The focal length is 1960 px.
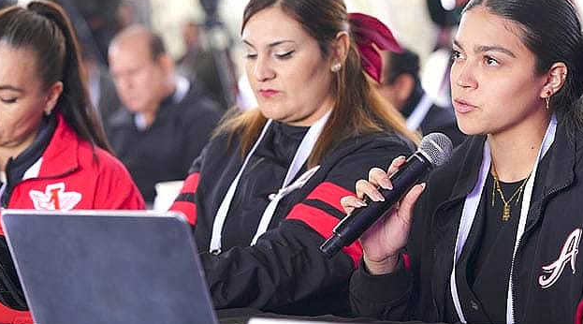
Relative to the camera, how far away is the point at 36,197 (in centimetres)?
454

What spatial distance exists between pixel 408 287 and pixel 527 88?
44 cm

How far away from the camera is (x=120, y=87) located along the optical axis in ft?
33.1

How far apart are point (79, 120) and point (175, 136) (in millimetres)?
4894

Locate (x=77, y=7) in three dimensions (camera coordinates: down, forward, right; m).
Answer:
(-1.05, 13.31, -1.46)

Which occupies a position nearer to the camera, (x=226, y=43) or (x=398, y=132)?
(x=398, y=132)

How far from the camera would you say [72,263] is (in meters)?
2.46

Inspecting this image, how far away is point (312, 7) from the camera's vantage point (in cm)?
440

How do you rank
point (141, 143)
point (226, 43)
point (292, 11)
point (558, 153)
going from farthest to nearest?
1. point (226, 43)
2. point (141, 143)
3. point (292, 11)
4. point (558, 153)

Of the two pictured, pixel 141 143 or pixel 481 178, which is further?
pixel 141 143

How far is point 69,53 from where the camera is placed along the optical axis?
4769 millimetres

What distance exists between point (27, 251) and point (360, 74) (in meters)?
2.07

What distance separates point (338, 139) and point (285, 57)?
0.76 ft

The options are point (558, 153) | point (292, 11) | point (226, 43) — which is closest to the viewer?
point (558, 153)

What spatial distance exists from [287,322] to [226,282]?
1494 mm

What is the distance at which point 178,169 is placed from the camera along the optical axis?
9524mm

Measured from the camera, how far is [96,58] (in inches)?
496

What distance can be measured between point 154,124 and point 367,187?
21.5ft

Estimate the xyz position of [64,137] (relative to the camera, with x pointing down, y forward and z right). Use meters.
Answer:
(-0.06, 4.67, -0.54)

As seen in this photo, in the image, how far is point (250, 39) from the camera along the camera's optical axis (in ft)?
14.5

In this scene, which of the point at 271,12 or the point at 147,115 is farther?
the point at 147,115

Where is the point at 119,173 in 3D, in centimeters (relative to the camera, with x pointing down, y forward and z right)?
(3, 472, -42)

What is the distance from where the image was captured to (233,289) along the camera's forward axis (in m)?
3.75
